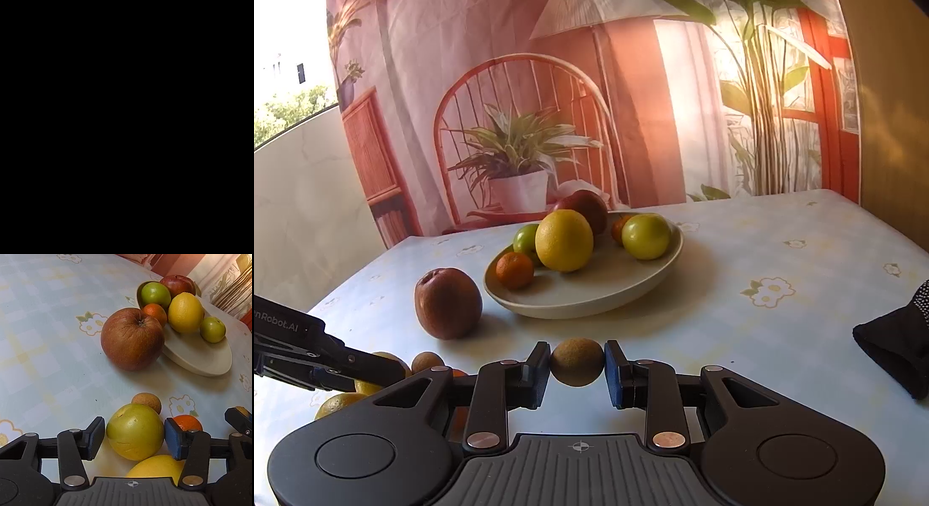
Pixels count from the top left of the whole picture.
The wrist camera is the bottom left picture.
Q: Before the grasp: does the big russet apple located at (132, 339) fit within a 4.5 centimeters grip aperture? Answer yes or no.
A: no
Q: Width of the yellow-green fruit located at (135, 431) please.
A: 4.2 centimeters
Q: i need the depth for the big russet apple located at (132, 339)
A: 18.3 centimeters
